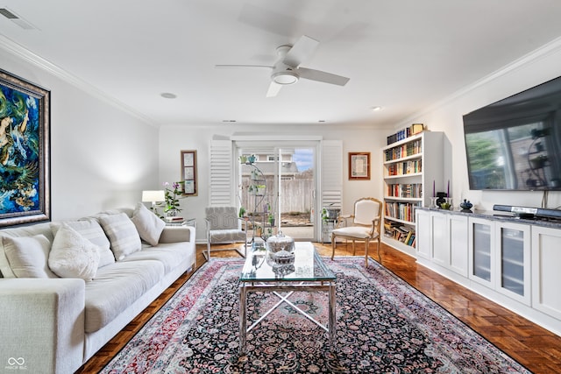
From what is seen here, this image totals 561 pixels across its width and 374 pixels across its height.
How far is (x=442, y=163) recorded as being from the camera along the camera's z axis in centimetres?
411

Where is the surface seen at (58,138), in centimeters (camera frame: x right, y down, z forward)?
(-236, -51, 300)

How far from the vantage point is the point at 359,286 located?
10.3 feet

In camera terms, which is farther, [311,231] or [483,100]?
[311,231]

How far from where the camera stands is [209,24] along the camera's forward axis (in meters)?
2.17

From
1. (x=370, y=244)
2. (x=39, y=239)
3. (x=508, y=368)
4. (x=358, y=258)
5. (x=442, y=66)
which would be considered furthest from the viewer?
(x=370, y=244)

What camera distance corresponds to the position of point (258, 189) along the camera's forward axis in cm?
576

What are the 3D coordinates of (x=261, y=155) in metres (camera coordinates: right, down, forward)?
(-0.39, -0.66, 5.90)

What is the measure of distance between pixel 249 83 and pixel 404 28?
5.90 feet

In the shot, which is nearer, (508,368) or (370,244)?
(508,368)

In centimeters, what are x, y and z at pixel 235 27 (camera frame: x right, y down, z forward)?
(-35, -125, 221)

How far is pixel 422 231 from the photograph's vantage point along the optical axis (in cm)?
402

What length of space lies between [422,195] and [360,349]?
116 inches

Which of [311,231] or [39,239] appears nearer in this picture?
[39,239]

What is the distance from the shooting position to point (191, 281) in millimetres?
3375

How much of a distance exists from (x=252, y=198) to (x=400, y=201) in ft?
9.58

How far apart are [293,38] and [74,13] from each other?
1.62 metres

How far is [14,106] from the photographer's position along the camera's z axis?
2.50 meters

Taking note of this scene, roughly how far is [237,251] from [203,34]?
314 centimetres

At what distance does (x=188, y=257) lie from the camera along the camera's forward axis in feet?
12.0

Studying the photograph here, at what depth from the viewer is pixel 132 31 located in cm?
226

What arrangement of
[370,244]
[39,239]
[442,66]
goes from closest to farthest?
[39,239]
[442,66]
[370,244]

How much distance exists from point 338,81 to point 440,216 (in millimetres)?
2280
